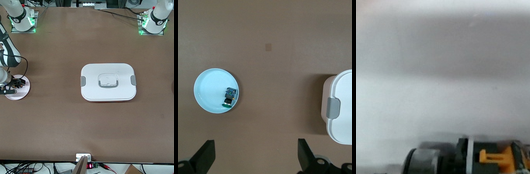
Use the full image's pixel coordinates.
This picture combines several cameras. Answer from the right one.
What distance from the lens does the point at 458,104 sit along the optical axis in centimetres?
14.7

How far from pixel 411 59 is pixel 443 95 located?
2.3cm

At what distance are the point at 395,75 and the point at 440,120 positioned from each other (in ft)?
0.101

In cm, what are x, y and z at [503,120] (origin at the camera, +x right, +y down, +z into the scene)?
(3.0, 1.7, 14.6)

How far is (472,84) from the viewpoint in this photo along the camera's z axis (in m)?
0.143

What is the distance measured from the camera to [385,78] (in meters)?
0.149

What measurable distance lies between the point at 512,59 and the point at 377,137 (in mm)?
77

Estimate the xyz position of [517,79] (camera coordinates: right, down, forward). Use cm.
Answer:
(3.5, -0.3, 13.8)

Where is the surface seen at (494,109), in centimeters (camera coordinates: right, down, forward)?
(2.5, 1.1, 14.5)

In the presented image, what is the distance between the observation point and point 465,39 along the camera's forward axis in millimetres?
137

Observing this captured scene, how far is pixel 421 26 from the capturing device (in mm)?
138

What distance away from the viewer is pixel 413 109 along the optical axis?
0.152 meters

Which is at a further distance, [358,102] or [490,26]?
[358,102]

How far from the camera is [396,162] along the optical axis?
161 mm

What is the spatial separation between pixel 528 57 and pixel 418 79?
53mm

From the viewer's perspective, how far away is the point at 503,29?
0.434 ft

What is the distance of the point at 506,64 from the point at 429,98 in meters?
0.041

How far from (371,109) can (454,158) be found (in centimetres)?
4.7

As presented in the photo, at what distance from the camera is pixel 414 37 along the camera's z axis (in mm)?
141
